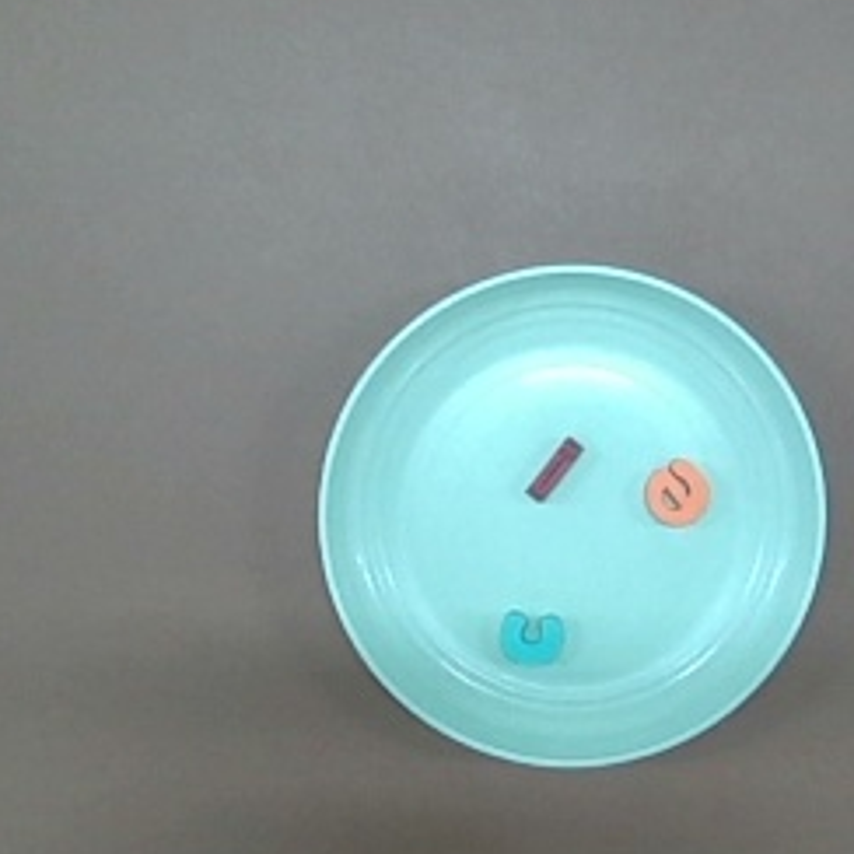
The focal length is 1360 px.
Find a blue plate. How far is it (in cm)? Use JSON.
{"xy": [565, 628], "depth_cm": 55.4}
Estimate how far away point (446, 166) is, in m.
0.540
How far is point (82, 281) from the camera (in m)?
0.543
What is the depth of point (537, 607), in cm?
55.4
